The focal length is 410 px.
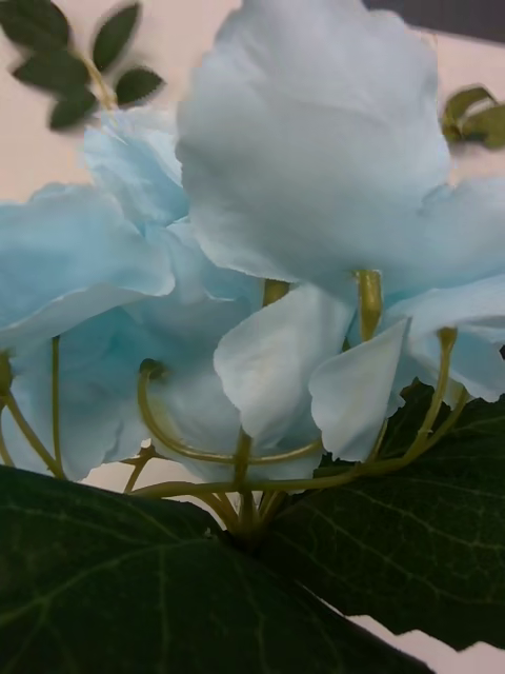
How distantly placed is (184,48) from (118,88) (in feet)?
0.24

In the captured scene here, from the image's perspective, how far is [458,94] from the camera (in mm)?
397

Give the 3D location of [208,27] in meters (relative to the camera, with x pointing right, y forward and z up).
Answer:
(-0.036, 0.359, 0.272)

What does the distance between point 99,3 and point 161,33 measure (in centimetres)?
5.4

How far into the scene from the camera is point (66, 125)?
12.67 inches

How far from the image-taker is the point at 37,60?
317 millimetres

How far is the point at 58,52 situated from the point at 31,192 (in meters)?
0.12

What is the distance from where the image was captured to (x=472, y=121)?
0.39 m

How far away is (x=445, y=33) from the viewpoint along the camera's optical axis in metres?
0.42

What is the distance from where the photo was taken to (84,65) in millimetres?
327

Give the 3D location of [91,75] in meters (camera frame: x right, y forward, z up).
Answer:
(-0.128, 0.328, 0.211)

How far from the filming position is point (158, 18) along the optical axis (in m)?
0.35

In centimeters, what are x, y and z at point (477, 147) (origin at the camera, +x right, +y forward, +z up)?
(22.5, 40.4, 18.8)

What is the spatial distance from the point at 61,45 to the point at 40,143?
81 mm

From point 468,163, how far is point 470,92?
71mm

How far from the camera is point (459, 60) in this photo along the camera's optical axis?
413mm

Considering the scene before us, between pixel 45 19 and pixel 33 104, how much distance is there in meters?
0.07

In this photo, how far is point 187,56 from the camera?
35.1 cm
